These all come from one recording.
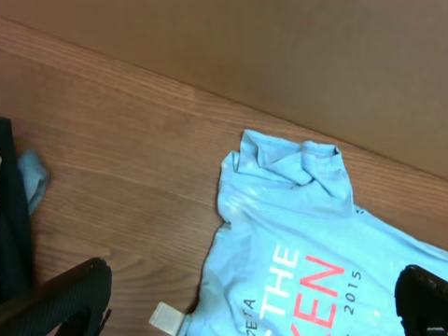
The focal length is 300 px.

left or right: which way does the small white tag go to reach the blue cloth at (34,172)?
Left.
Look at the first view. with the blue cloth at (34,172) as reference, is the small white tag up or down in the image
Down.
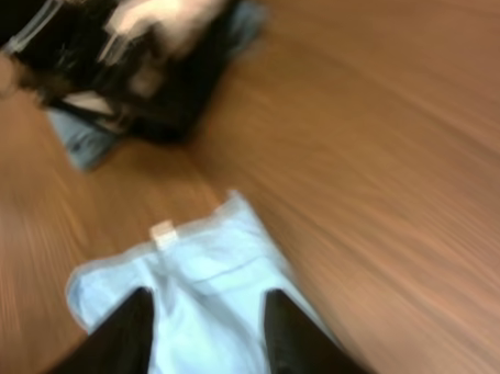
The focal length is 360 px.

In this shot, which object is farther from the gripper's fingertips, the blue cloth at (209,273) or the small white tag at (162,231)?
The small white tag.
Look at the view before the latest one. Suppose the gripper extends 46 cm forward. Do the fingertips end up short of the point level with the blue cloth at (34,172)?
No.
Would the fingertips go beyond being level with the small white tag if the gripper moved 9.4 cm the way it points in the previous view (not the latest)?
No.
